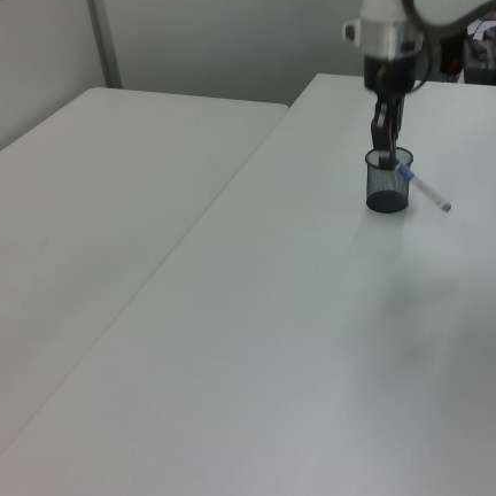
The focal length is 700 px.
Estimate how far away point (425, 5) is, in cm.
83.2
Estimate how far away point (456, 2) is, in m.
0.819
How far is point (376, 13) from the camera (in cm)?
94.8
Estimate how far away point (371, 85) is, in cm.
101.4
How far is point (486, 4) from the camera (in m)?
0.819
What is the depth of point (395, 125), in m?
1.045
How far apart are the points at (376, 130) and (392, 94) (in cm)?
5.5
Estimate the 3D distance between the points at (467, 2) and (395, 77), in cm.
18.6
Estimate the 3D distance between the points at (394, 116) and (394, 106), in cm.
1.6
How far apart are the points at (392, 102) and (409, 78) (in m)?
0.041
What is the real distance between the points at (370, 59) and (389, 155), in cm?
15.2
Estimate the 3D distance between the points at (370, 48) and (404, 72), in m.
0.060
